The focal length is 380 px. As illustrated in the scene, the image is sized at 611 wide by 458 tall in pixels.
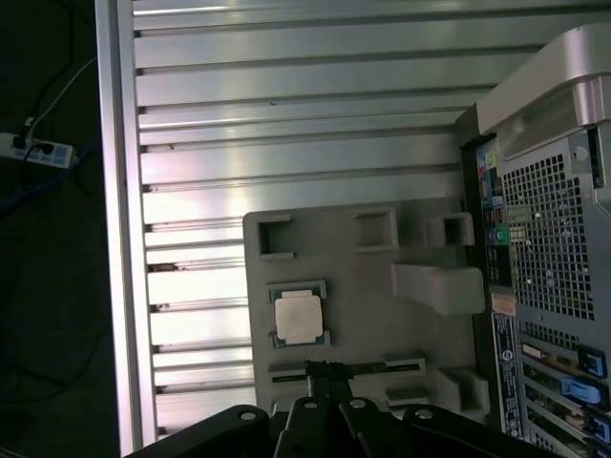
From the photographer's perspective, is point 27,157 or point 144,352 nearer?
point 144,352

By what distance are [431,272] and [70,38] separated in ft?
4.69

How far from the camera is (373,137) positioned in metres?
0.38

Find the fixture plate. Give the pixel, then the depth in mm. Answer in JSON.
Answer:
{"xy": [363, 277], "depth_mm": 368}

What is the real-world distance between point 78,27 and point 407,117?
129.4 cm

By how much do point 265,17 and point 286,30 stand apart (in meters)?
0.03

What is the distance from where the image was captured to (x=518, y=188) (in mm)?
303

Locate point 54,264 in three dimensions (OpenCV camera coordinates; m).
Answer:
(-0.780, 0.097, 1.164)

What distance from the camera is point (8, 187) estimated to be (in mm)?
1162

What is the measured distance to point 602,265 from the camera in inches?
8.76

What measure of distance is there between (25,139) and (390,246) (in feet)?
4.25

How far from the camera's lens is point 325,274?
0.37 metres

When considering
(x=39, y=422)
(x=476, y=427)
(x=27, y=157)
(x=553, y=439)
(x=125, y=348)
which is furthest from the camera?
(x=39, y=422)

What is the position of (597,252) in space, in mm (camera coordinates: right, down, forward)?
(177, 11, 227)

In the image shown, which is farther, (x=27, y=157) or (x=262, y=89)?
(x=27, y=157)

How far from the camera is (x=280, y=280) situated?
0.36 metres

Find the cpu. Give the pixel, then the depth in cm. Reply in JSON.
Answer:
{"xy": [298, 318], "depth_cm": 34.9}

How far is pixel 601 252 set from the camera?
0.730 feet

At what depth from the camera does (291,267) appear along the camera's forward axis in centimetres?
36.6
